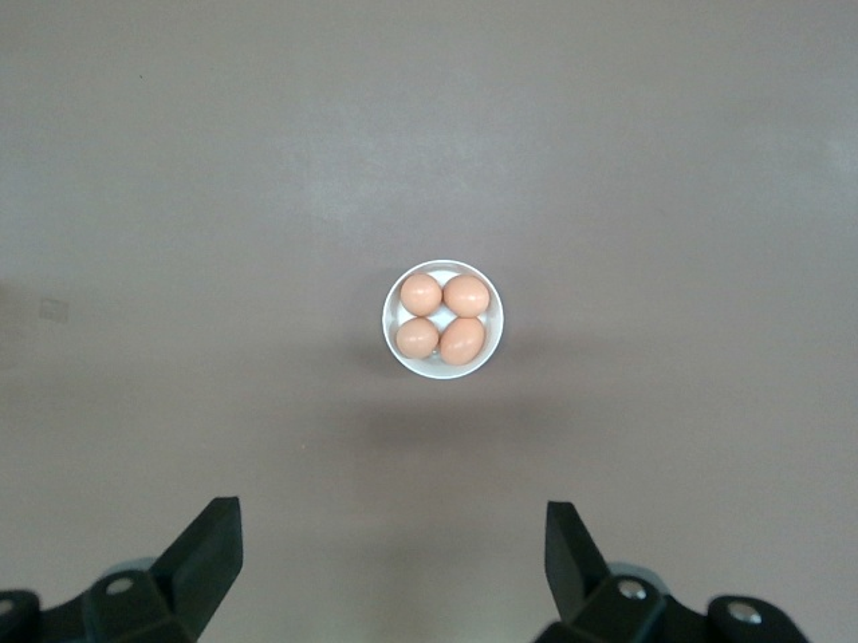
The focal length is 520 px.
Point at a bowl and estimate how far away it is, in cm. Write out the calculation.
Position in the image: (443, 268)
Edges: (382, 319), (503, 319)
Size in the image = 503 - 382 = 121 px
True size: about 12.1 cm
Distance = focal length * true size / size in the image = 520 * 12.1 / 121 = 52.0 cm
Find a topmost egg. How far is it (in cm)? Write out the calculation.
Position in the image: (421, 291)
Edges: (406, 279), (435, 309)
Size in the image = sqrt((435 - 406)^2 + (309 - 279)^2) = 42 px
True size: about 4.1 cm
Distance = focal length * true size / size in the image = 520 * 4.1 / 42 = 50.8 cm
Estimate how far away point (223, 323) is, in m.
0.56
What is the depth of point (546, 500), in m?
0.59
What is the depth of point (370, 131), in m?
0.53
